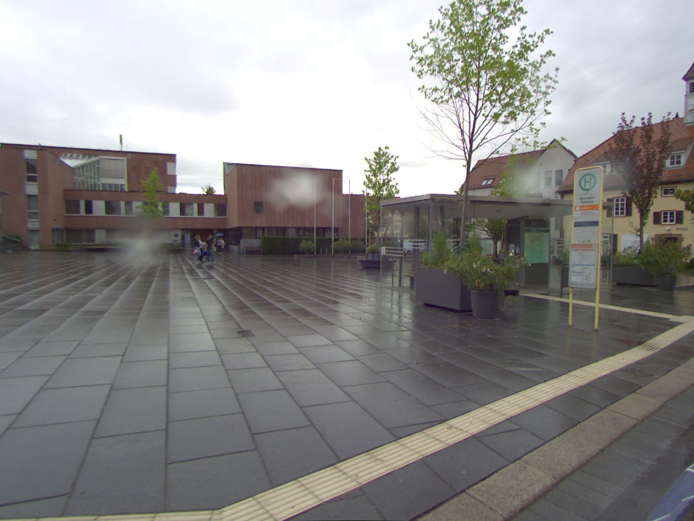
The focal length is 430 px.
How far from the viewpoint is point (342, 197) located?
51.7m

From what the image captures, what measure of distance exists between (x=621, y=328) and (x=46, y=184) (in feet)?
163

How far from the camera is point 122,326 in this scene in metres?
7.08

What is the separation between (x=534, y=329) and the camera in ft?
25.3

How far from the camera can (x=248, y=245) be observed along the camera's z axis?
4591cm

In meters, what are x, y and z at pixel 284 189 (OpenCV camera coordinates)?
(-7.09, -7.71, 48.98)

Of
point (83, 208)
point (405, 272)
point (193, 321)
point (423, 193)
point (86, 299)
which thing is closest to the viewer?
point (193, 321)

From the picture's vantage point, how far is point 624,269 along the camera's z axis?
16.8 m

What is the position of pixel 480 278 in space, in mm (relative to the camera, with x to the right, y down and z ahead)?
(2640, 332, 8462)

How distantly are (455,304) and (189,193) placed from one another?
50.1 metres

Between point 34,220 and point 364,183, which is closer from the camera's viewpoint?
point 364,183

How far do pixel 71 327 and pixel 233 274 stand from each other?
10.7m

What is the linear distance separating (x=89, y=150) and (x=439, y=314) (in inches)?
2520

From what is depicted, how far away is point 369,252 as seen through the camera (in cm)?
2521

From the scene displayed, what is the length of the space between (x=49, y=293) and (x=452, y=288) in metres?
9.59

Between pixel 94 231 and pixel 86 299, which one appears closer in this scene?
pixel 86 299

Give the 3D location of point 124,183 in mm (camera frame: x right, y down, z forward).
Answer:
(-31013, -10323, 60627)

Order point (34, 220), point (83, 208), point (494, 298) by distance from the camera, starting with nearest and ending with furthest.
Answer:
point (494, 298) → point (34, 220) → point (83, 208)

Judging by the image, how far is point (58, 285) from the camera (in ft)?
39.8

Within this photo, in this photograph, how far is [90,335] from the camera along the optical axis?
250 inches

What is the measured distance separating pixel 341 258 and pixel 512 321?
104ft

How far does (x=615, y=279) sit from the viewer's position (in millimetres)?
14800
